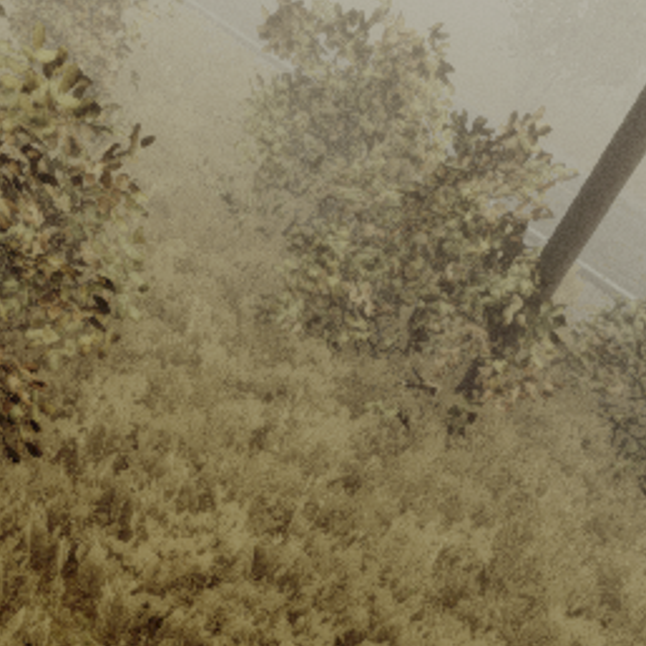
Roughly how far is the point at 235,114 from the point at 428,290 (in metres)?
8.00

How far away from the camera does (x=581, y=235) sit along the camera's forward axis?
24.9 ft

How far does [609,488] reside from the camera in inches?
339

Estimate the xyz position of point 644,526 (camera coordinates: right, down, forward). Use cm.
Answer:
(294, 200, 823)

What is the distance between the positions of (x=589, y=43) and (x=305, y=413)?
22872 millimetres

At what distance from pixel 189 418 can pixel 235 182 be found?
633 cm

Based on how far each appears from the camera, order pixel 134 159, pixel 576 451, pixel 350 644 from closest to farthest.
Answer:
pixel 134 159 < pixel 350 644 < pixel 576 451

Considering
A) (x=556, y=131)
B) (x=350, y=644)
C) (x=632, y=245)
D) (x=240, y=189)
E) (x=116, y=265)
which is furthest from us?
(x=556, y=131)

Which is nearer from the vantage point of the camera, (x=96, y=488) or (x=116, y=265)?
(x=96, y=488)

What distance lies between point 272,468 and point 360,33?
497 cm

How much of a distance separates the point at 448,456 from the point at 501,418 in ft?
3.82

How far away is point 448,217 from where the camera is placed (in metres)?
7.09

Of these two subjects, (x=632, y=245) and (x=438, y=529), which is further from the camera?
(x=632, y=245)

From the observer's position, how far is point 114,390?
5735 millimetres

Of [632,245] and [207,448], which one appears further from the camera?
[632,245]

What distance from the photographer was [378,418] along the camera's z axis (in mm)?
7396

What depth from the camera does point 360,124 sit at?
9.13m

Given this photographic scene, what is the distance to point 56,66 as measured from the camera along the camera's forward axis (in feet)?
13.6

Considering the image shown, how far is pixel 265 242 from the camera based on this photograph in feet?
31.5

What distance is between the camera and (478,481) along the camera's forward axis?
751cm

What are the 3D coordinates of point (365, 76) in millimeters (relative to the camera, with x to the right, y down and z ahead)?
(290, -2284, 8767)

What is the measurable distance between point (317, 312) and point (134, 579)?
362cm
